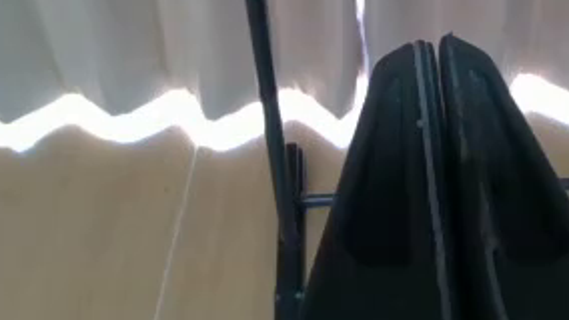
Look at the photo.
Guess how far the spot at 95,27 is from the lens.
112.0 cm
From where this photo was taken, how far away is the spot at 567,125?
109.6 cm
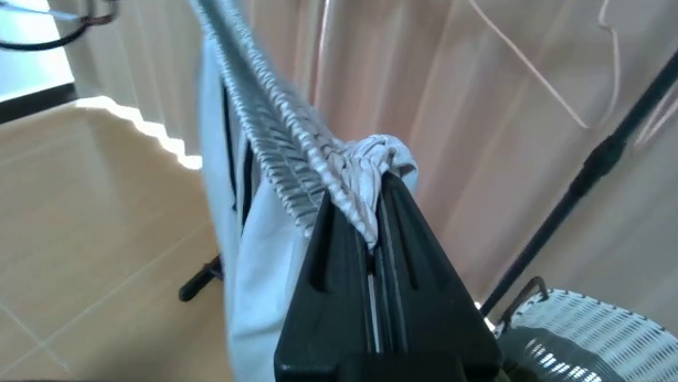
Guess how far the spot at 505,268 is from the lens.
105.8 cm
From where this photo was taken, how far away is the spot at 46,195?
138.0 cm
